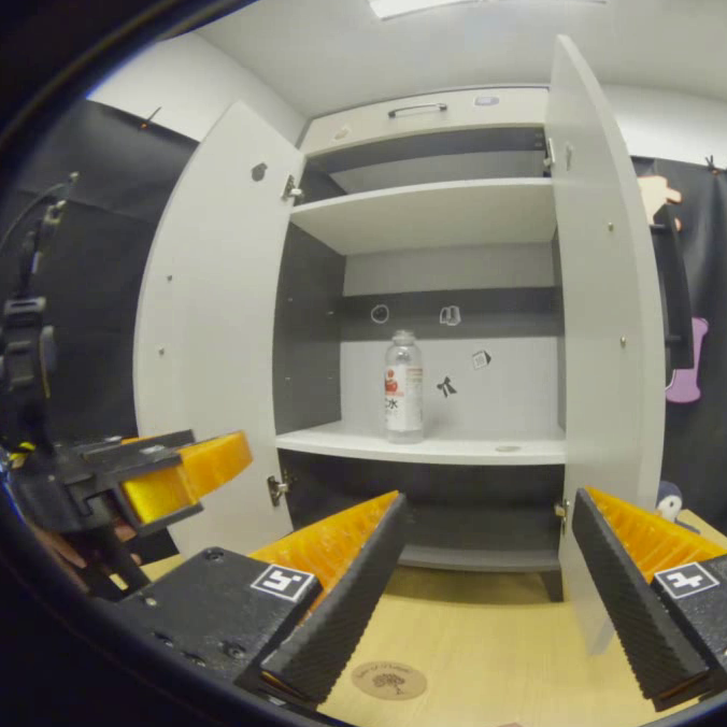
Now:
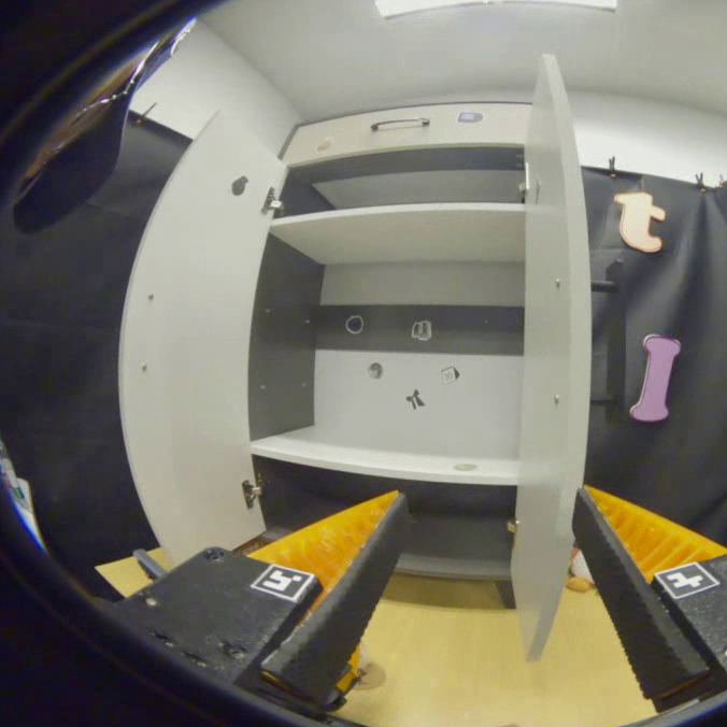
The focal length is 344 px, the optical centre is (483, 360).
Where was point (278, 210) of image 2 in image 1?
[298, 197]
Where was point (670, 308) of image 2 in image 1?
[695, 287]
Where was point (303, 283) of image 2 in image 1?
[326, 274]
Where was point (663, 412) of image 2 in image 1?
[695, 393]
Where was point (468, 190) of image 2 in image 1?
[488, 174]
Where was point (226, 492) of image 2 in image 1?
[251, 489]
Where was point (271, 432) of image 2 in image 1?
[297, 427]
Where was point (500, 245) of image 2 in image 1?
[526, 225]
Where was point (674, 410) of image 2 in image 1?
[706, 390]
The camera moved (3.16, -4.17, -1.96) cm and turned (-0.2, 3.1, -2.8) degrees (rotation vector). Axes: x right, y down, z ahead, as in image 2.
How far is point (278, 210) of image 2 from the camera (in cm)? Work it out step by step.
Match in image 1: (298, 197)
Lens distortion: too large to triangulate
Depth by eye ≈ 50.6 cm
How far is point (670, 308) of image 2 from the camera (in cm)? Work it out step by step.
Match in image 1: (695, 287)
Lens distortion: too large to triangulate
Depth by eye ≈ 92.9 cm
